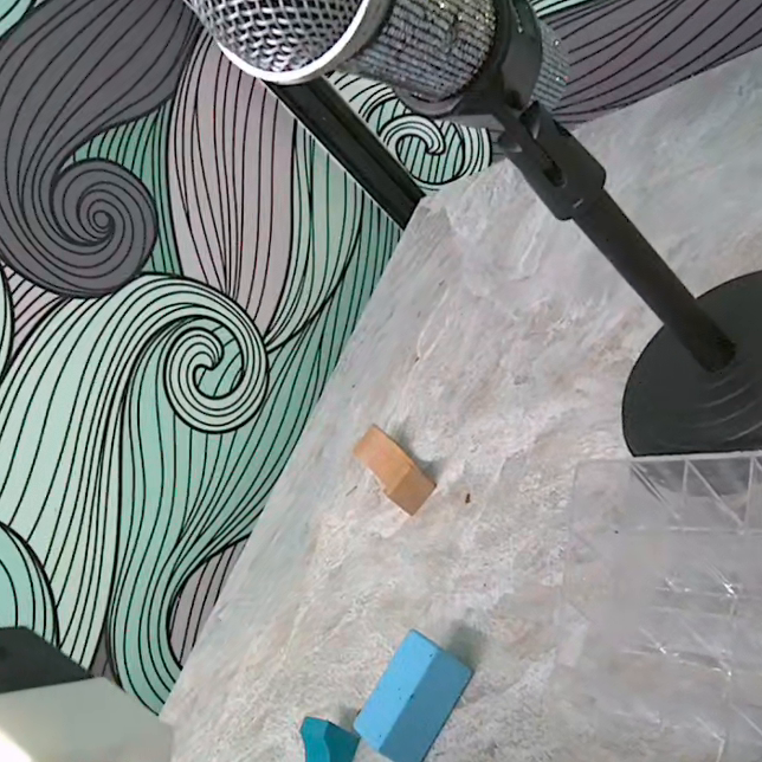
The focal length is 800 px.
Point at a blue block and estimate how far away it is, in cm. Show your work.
Location: (424, 680)
Edges: (382, 753), (443, 650)
Apparent size = √((443 − 382)² + (753 − 650)²) = 120 px
Real size ≈ 5.3 cm
Distance = focal length × real size ÷ apparent size = 800 × 5.3 ÷ 120 = 35.3 cm
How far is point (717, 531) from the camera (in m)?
0.316
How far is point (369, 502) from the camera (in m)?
0.508
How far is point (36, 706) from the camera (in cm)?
13.1
